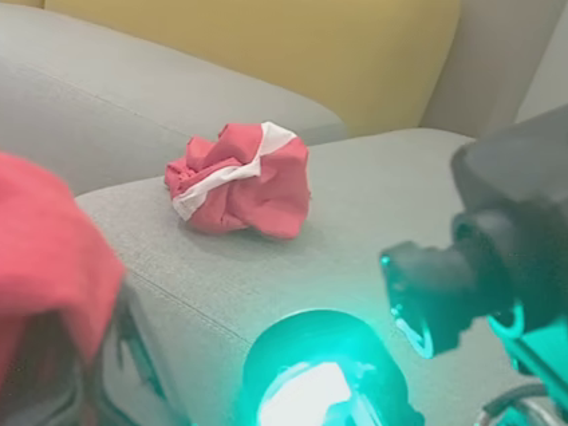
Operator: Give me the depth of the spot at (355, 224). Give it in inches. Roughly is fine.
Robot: Somewhere near 30 inches.
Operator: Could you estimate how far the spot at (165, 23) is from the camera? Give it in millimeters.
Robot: I'd estimate 1801 millimeters.
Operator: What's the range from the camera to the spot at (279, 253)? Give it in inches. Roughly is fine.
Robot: Estimated at 25 inches.
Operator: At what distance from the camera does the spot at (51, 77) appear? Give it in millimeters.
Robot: Looks like 1234 millimeters.
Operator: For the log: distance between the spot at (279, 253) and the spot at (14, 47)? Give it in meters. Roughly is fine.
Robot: Estimated: 0.96 meters.
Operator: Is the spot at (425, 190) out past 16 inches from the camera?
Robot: yes
